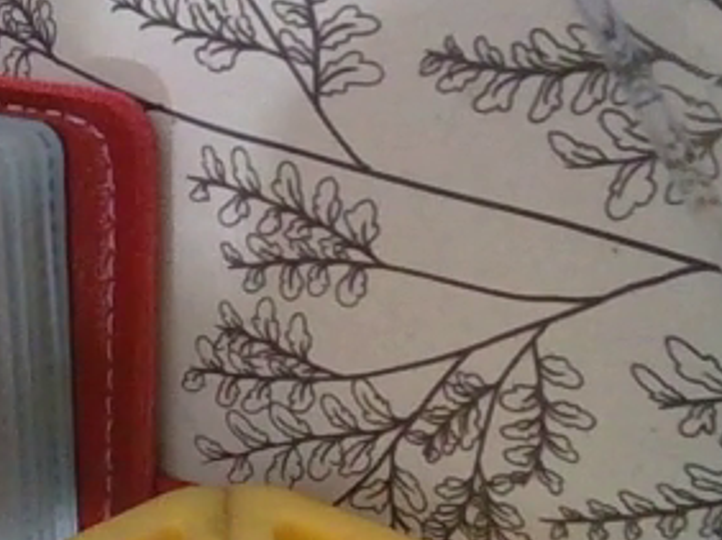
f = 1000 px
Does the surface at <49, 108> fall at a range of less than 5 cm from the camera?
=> No.
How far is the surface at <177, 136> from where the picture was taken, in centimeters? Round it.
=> Its depth is about 9 cm.
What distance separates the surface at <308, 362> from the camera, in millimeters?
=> The surface at <308, 362> sits about 95 mm away.
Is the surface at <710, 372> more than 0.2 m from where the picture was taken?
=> No.
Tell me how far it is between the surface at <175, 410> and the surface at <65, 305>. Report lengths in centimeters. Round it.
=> Just about 2 cm.
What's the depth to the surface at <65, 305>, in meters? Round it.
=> It's roughly 0.09 m from the lens.
